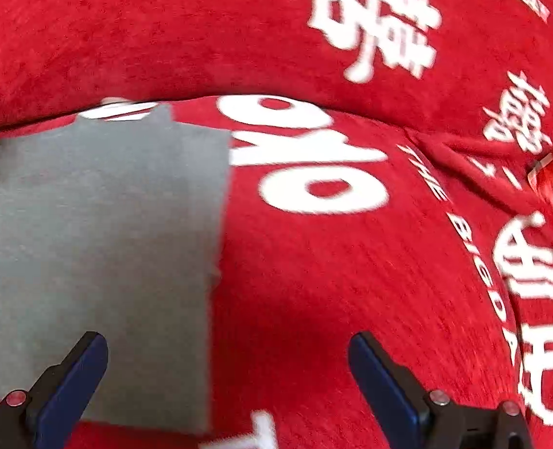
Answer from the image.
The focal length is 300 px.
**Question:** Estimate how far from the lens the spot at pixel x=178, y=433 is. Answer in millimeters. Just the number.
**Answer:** 122

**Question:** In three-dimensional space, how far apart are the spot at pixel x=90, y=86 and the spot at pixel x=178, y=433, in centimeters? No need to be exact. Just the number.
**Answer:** 36

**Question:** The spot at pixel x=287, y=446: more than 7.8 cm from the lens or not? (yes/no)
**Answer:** Yes

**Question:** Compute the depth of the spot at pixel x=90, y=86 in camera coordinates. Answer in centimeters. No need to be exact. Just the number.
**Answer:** 28

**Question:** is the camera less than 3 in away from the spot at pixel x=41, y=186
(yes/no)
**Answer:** No

